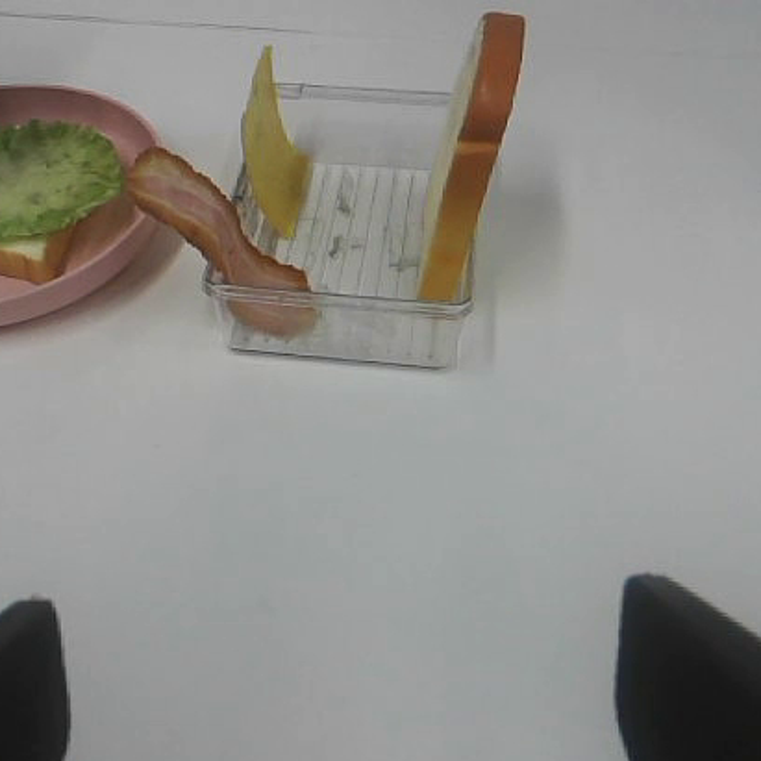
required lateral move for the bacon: left
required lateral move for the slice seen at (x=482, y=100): right
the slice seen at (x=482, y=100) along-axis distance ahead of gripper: 34.5cm
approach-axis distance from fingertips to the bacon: 35.6cm
